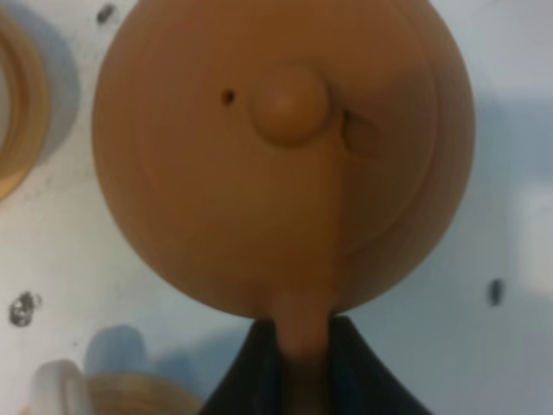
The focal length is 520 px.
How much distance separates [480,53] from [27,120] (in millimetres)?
150

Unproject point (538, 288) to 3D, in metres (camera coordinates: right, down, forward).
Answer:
(0.092, 0.028, 0.187)

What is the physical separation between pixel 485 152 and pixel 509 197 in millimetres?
18

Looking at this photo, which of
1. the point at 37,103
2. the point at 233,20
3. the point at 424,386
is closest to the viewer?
the point at 233,20

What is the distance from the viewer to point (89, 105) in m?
0.161

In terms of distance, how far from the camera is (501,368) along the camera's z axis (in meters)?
0.184

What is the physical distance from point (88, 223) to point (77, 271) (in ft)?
0.049

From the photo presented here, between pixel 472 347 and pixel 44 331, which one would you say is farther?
pixel 472 347

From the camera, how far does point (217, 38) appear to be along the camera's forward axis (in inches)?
5.04

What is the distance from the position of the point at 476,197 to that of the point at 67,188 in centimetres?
13.4

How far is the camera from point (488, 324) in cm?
18.3

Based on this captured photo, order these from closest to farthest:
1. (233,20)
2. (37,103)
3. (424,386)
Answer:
(233,20)
(37,103)
(424,386)

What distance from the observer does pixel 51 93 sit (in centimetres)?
15.9

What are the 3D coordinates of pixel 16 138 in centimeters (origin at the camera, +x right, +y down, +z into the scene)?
(-7.5, -2.0, 15.2)

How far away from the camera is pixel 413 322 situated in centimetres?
17.9

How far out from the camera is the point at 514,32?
0.188 meters

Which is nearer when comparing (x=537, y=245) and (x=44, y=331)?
(x=44, y=331)

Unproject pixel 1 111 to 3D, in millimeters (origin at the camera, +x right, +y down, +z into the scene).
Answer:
(-76, -27, 146)

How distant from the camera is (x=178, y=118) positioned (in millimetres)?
126

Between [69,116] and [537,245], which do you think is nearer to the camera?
[69,116]

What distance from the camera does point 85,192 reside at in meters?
0.160

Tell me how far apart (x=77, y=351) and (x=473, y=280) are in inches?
5.15
